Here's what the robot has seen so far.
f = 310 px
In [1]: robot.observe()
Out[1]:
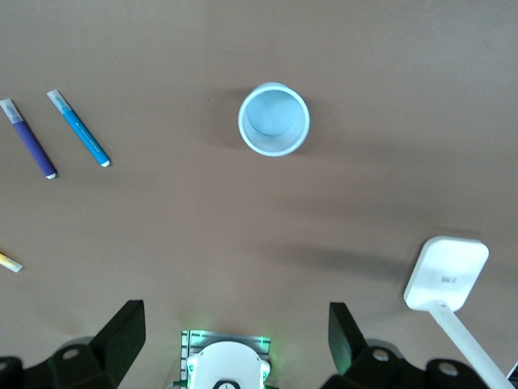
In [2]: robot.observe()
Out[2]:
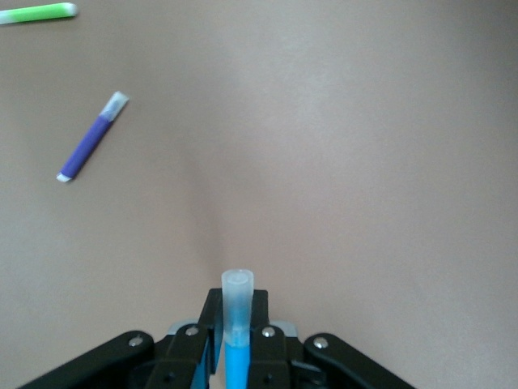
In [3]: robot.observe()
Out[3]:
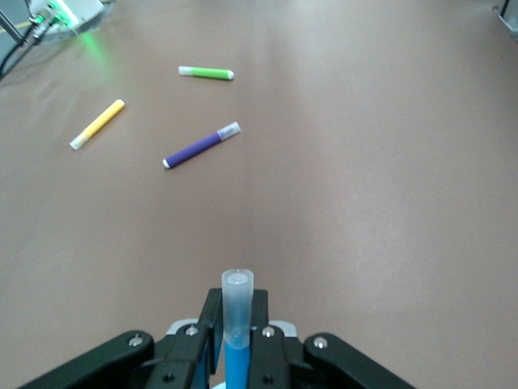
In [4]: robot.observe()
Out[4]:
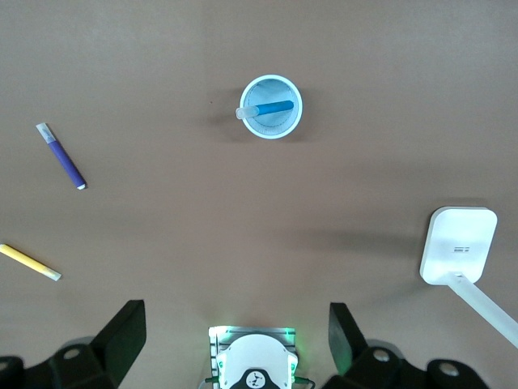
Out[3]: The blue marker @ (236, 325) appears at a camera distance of 5.5 inches.
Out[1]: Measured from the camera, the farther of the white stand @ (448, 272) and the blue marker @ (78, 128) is the white stand.
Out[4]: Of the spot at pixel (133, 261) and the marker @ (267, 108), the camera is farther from the spot at pixel (133, 261).
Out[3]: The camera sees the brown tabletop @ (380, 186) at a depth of 15.0 inches.
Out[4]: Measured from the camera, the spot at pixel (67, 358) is 4.0 inches away.
